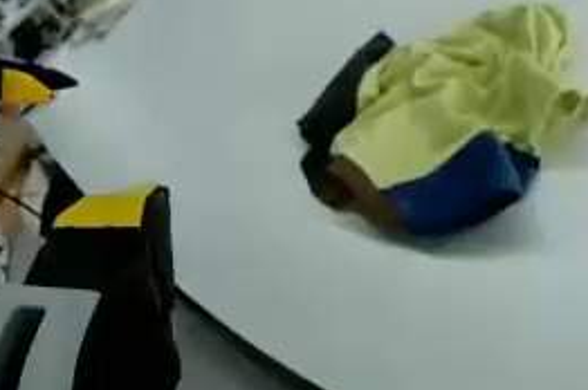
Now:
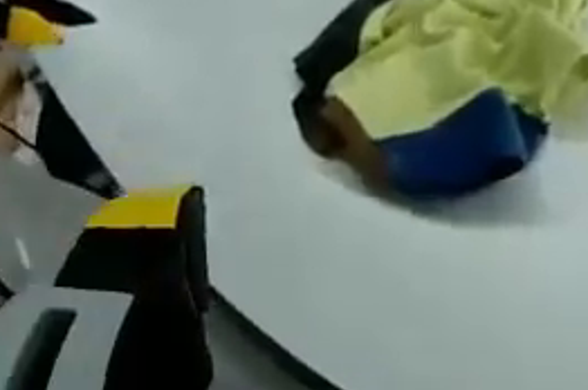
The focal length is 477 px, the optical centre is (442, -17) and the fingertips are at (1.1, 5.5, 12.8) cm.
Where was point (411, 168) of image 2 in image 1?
[417, 211]
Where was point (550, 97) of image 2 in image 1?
[538, 133]
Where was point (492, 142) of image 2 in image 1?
[489, 179]
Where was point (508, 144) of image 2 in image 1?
[503, 180]
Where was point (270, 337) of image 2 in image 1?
[280, 363]
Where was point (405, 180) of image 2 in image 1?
[413, 222]
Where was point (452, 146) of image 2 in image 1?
[453, 187]
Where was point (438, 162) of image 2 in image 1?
[442, 203]
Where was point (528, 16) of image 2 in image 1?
[510, 61]
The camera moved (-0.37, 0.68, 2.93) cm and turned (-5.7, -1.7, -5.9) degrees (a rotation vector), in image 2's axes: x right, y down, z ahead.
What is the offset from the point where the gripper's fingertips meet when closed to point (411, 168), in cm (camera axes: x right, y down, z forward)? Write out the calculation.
Match in image 1: (417, 211)
Lens distortion: too large to triangulate
Depth by eye ≈ 31.0 cm
Right of the camera ≈ -2.1 cm
Down from the camera ≈ 12.7 cm
Offset = (right, down, depth) - fingertips = (-2.1, 12.7, 31.0) - (1.1, 5.5, 12.8) = (-3.2, 7.2, 18.2) cm
Would closing now pinch that exact spot? no
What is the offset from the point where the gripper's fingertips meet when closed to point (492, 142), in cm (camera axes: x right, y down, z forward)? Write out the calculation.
Match in image 1: (489, 179)
Lens distortion: too large to triangulate
Depth by eye ≈ 29.2 cm
Right of the camera ≈ 3.2 cm
Down from the camera ≈ 10.2 cm
Offset = (right, down, depth) - fingertips = (3.2, 10.2, 29.2) - (1.1, 5.5, 12.8) = (2.1, 4.7, 16.4) cm
Would closing now pinch that exact spot? no
